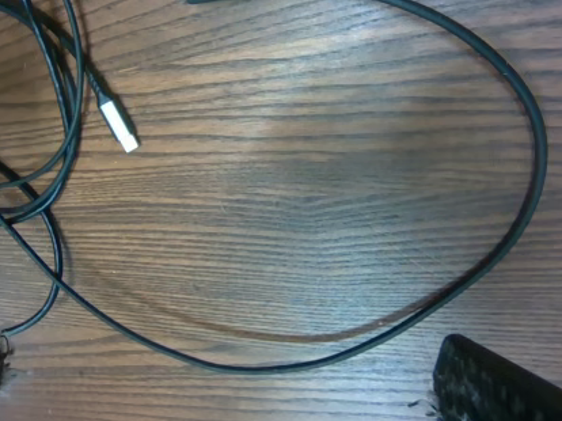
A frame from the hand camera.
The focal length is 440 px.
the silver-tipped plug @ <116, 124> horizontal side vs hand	Left
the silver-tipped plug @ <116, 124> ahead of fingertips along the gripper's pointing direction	158 mm
